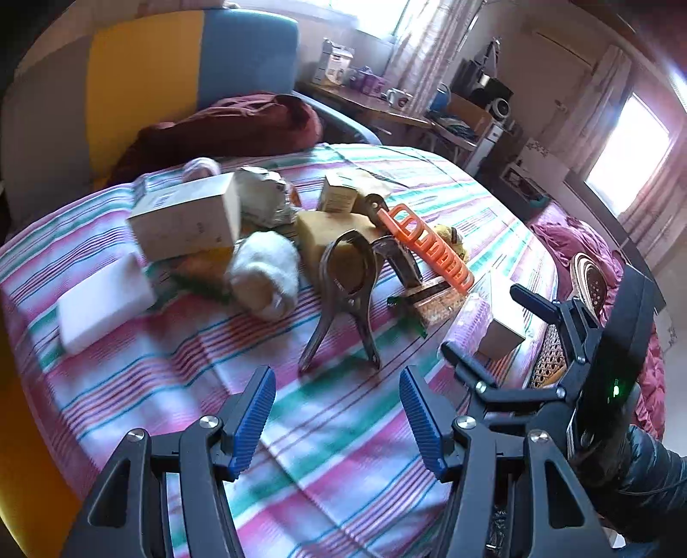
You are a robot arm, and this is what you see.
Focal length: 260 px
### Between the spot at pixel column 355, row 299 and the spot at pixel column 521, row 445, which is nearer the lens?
The spot at pixel column 521, row 445

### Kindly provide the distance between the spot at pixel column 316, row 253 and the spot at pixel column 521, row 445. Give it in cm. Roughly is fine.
Approx. 20 centimeters

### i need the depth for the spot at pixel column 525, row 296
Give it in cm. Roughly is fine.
Approx. 19 centimeters

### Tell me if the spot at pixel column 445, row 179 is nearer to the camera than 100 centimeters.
Yes

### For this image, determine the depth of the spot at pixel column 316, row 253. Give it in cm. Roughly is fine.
Approx. 22 centimeters

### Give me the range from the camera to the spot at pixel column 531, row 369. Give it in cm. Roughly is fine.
Approx. 28 centimeters

